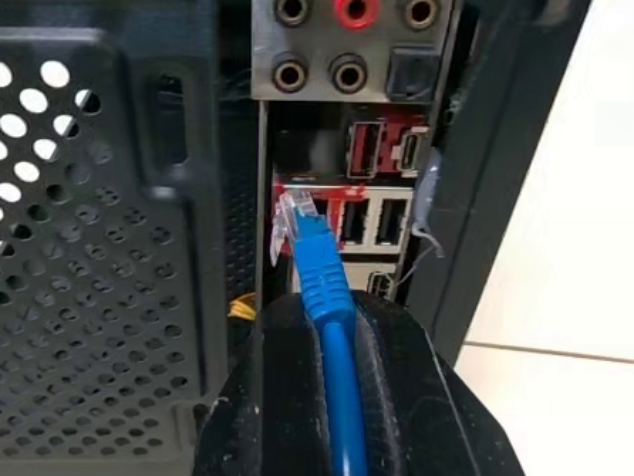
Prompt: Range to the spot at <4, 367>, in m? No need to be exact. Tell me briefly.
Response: 0.15 m or so.

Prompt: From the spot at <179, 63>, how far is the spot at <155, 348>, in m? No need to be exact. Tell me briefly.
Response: Estimated: 0.08 m.

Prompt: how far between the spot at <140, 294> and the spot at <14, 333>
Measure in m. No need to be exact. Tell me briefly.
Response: Roughly 0.04 m in a straight line.

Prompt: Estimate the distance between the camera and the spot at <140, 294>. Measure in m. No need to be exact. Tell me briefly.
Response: Depth: 0.14 m.

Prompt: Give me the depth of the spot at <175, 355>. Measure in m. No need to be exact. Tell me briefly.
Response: Roughly 0.16 m from the viewpoint.

